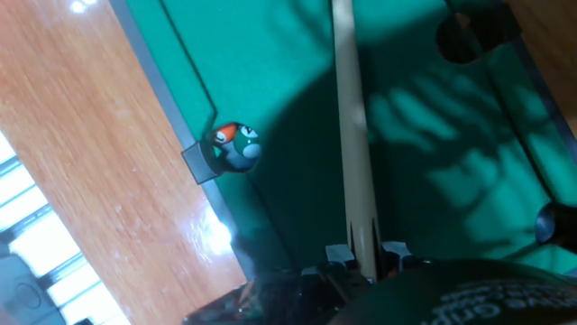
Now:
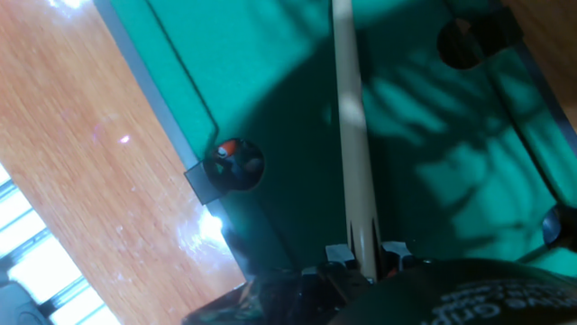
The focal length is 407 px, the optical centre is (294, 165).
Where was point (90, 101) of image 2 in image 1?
[95, 83]
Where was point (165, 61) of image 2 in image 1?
[167, 44]
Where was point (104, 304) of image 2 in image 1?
[99, 281]
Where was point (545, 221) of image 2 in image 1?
[539, 220]
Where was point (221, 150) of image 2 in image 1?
[220, 134]
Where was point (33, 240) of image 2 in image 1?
[35, 216]
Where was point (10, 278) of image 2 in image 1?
[11, 251]
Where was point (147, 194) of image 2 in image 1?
[146, 176]
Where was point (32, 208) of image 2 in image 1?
[35, 184]
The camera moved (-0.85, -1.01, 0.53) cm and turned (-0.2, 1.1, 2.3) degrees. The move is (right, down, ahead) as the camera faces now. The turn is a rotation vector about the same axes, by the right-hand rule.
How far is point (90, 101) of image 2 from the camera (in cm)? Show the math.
In image 1: (95, 83)
Lens distortion: small
With the camera's turn undone = (95, 83) rotated by (0.2, -1.1, -2.3) degrees = (82, 89)
Parallax in y = 89 - 101 = -12 px
Pixels from centre = 89 - 165 = -76 px
Depth = (focal length * move down - pixels from centre * move ahead) / parallax = (407 * (-1.01) - (-76) * 0.53) / (-12) = (-411.07 - (-40.28)) / (-12) = -370.79 / (-12) = 30.9 cm
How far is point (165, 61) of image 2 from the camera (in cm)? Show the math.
In image 1: (167, 44)
Lens distortion: small
With the camera's turn undone = (167, 44) rotated by (0.2, -1.1, -2.3) degrees = (153, 47)
Parallax in y = 47 - 61 = -14 px
Pixels from centre = 47 - 165 = -118 px
Depth = (focal length * move down - pixels from centre * move ahead) / parallax = (407 * (-1.01) - (-118) * 0.53) / (-14) = (-411.07 - (-62.54)) / (-14) = -348.53 / (-14) = 24.9 cm
